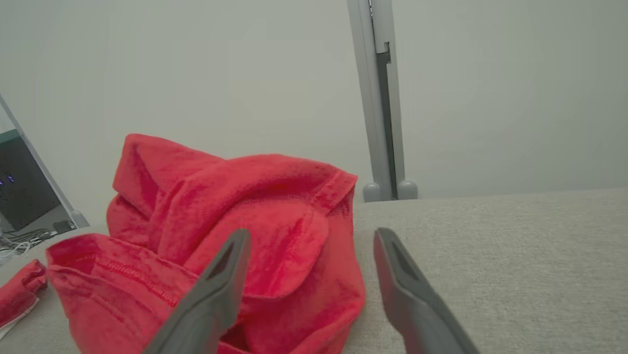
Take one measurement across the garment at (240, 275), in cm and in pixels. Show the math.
Physical span ≈ 18.4 cm
Edges: (48, 258), (363, 287)
Apparent span = √((363 - 48)² + (287 - 258)²) = 316 px
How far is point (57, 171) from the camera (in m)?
0.89
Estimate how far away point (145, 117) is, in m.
0.71
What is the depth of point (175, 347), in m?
0.06
